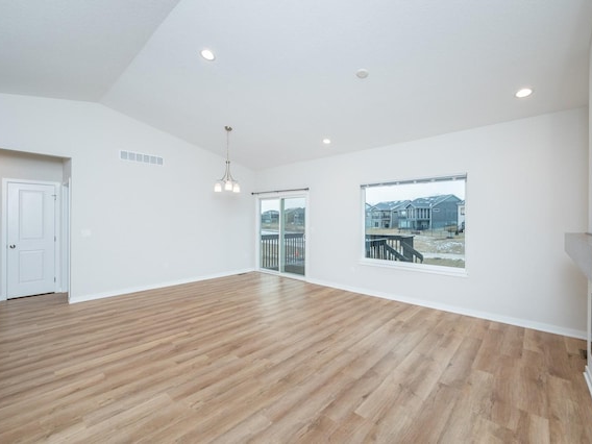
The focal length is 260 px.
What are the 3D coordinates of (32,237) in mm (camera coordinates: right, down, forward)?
(-4984, 287, 5146)

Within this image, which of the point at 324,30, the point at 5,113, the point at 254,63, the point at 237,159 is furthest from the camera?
the point at 237,159

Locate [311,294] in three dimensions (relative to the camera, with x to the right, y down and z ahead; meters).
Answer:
(0.30, 1.39, 5.05)

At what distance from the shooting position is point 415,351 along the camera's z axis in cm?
283

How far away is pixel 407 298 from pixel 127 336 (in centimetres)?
417

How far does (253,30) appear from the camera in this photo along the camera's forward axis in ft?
8.99

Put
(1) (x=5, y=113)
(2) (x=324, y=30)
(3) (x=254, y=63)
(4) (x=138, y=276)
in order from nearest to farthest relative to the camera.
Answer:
(2) (x=324, y=30) < (3) (x=254, y=63) < (1) (x=5, y=113) < (4) (x=138, y=276)

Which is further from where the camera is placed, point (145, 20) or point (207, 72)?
point (207, 72)

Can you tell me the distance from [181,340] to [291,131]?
144 inches

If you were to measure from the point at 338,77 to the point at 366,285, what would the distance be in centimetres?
361

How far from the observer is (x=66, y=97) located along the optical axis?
4.47m

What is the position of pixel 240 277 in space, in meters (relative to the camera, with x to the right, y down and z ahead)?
(-1.35, 1.36, 6.48)

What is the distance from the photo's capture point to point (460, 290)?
3951mm

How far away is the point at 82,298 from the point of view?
4669 mm

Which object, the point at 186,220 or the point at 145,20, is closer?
the point at 145,20

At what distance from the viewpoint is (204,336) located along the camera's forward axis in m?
3.27

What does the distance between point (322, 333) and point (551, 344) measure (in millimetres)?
2631

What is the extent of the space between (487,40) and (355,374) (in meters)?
3.31

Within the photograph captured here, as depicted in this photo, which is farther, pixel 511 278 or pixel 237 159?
pixel 237 159

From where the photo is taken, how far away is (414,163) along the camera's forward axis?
4.42 m

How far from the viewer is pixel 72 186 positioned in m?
4.64

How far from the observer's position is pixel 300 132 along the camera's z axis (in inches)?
187

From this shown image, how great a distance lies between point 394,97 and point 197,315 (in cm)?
412
